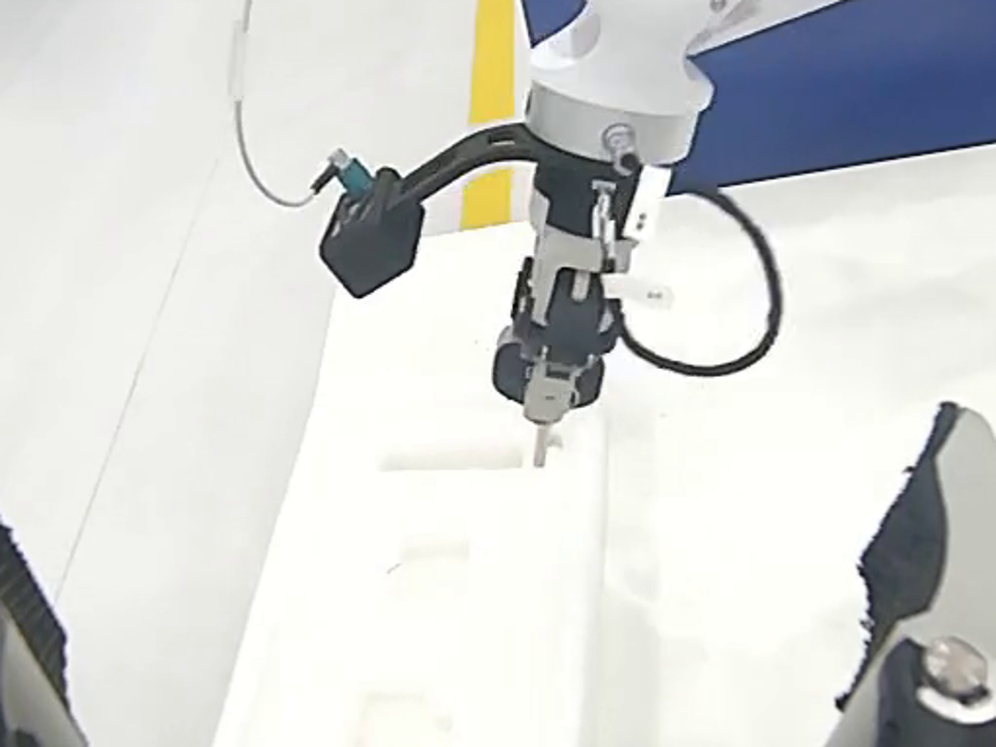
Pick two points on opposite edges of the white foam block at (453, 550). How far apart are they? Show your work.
True size ≈ 20.5 cm
Edge pixels: (271, 541), (600, 558)
Size in the image = √((600 − 271)² + (558 − 541)²) = 329 px
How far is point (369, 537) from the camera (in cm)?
58.1
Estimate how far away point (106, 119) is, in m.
2.486
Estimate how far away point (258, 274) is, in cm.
188.0
